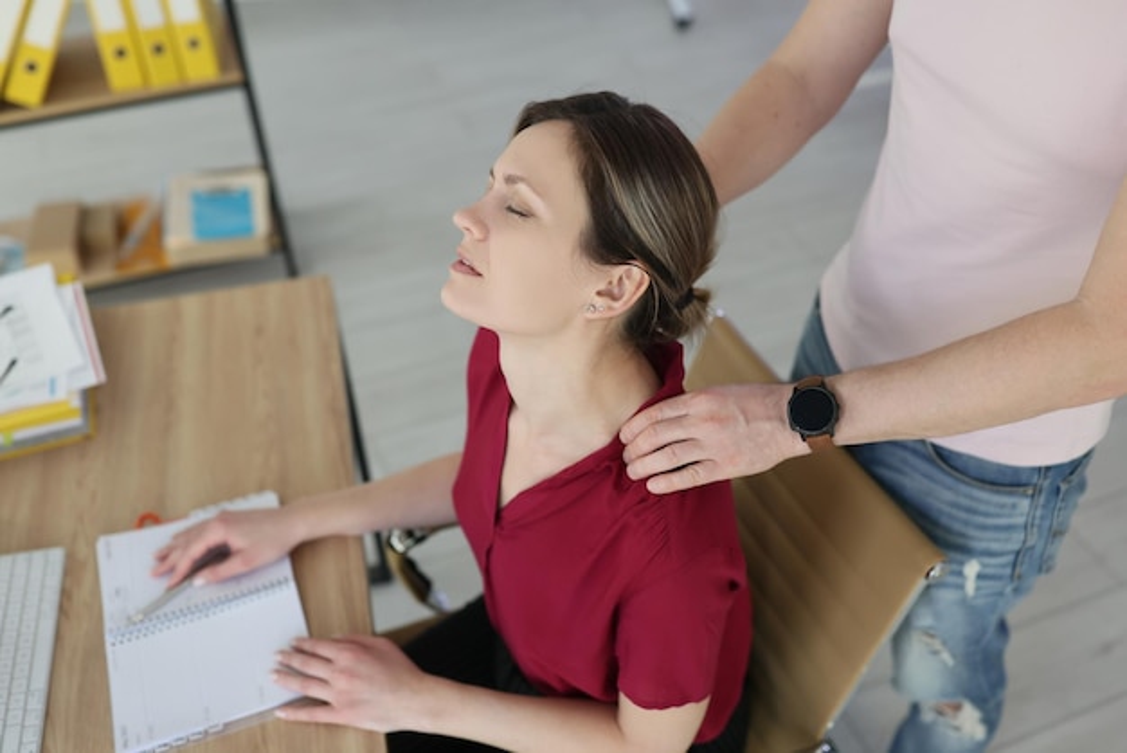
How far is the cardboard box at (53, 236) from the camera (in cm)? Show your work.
Edges: (58, 202), (59, 280)
Physical span ≈ 21.4 cm
Apparent span = √((59 - 58)² + (280 - 202)²) = 78 px
Focal length ≈ 1100 px
Depth = focal length × physical span / apparent span = 1100 × 21.4 / 78 = 301.8 cm
